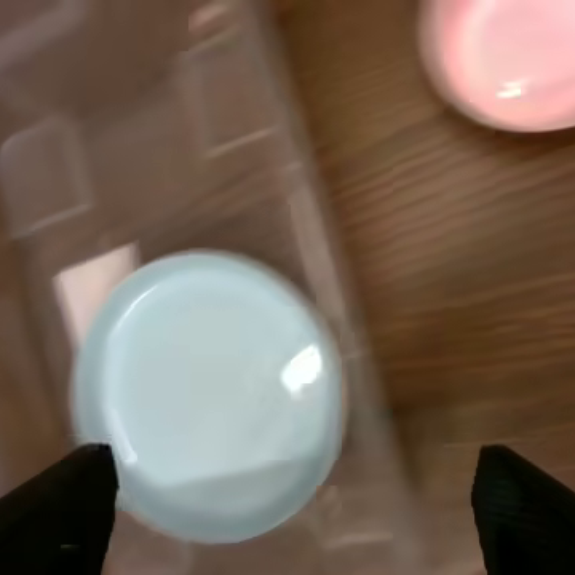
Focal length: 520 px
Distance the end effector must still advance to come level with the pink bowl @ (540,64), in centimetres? 25.7 cm.
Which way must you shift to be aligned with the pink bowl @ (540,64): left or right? Right.
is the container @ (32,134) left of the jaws Yes.
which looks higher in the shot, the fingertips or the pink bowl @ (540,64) The pink bowl @ (540,64).
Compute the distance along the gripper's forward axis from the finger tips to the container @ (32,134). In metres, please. 0.343 m.
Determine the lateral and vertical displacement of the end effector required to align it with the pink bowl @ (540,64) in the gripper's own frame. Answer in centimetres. Right: 14.7 cm / up: 6.4 cm.
